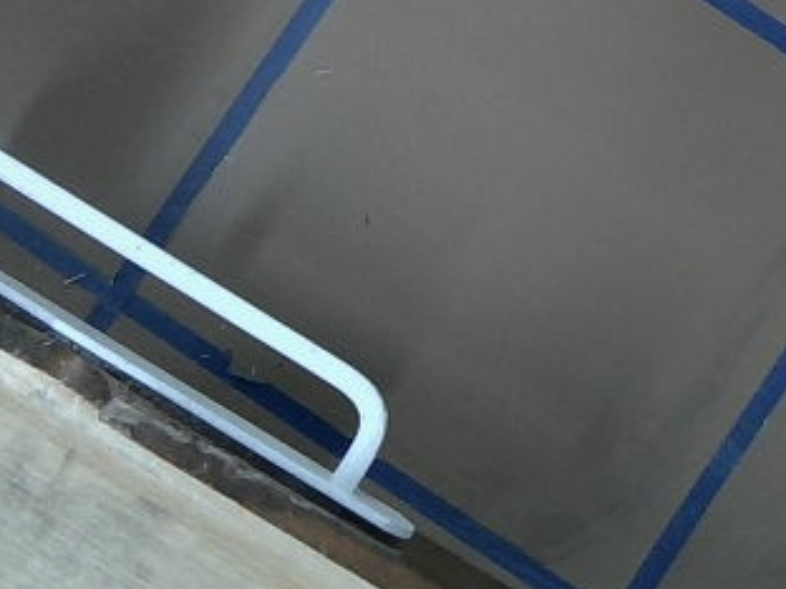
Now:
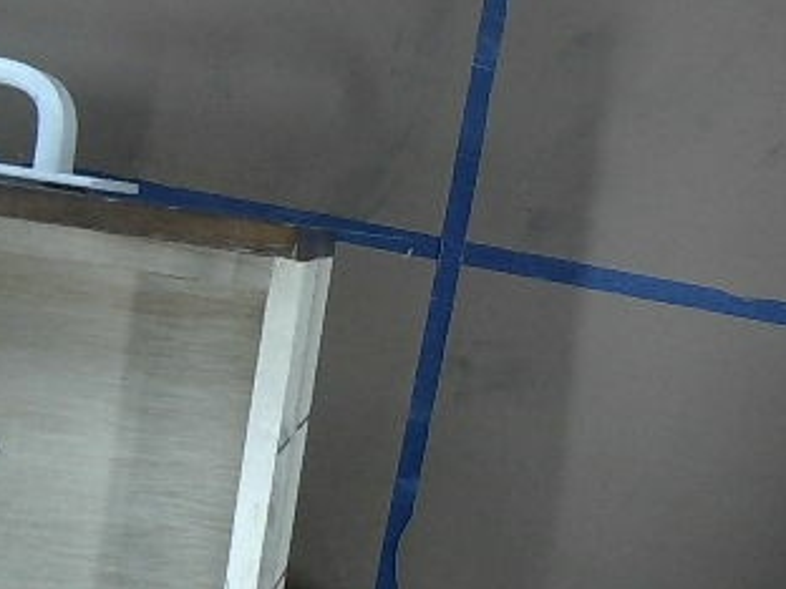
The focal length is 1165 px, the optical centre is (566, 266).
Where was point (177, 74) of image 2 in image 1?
[433, 357]
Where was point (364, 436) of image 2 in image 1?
out of view
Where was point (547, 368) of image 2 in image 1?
out of view
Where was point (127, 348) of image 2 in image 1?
out of view
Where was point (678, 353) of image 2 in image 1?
out of view
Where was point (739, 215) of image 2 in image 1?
out of view
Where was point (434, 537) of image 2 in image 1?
out of view
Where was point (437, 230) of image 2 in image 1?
out of view
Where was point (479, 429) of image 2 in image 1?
out of view
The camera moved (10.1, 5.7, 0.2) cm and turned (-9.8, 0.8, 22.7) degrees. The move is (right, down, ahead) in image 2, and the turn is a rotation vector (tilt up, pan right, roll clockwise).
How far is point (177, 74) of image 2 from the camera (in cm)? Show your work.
Match in image 1: (433, 357)
Lens distortion: small
Corrected for the turn = (433, 357) rotated by (9.8, -0.8, -22.7) degrees = (424, 210)
Parallax in x = 424 - 177 = 247 px
Pixels from centre = 424 - 566 = -142 px
Depth = (focal length * move right - pixels from centre * move ahead) / parallax = (1165 * 10.1 - (-142) * 0.2) / 247 = (11766.5 - (-28.4)) / 247 = 11794.9 / 247 = 47.8 cm
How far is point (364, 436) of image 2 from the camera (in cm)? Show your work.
Match in image 1: out of view, so can't triangulate
Depth ≈ 50.4 cm
